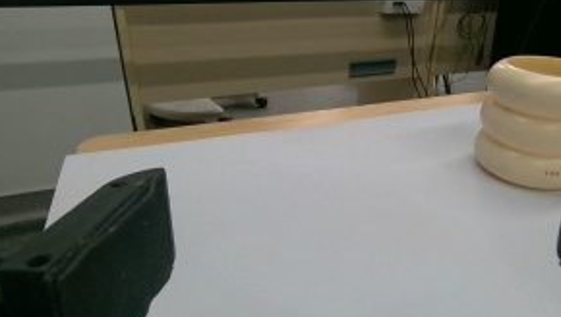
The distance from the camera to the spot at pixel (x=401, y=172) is 38.2 cm.
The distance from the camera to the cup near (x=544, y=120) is 31.9 cm.
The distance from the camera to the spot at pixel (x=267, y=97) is 239.3 cm.
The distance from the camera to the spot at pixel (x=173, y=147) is 43.9 cm.
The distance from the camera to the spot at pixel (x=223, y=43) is 145.5 cm.
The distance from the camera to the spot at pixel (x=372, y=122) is 49.7 cm.
